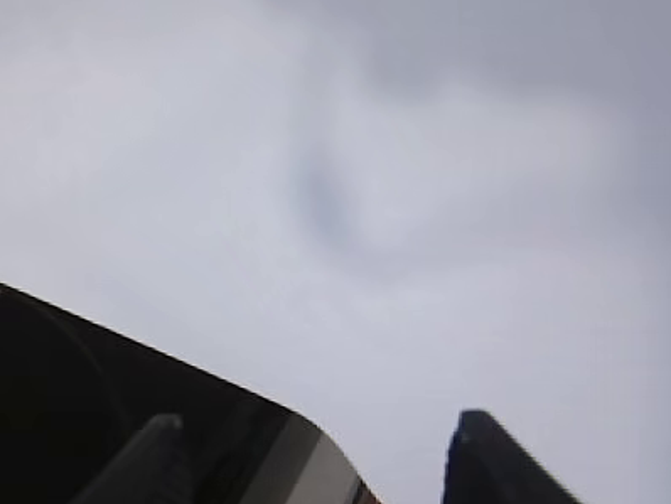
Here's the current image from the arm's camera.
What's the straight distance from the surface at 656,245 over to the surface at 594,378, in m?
approx. 0.050m

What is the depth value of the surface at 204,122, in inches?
approx. 11.3in

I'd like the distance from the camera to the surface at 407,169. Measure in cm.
approx. 27.9cm

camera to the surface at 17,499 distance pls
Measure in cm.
approx. 51.7cm

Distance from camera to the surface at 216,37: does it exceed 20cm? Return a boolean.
true

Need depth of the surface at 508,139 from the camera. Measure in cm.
approx. 27.2cm

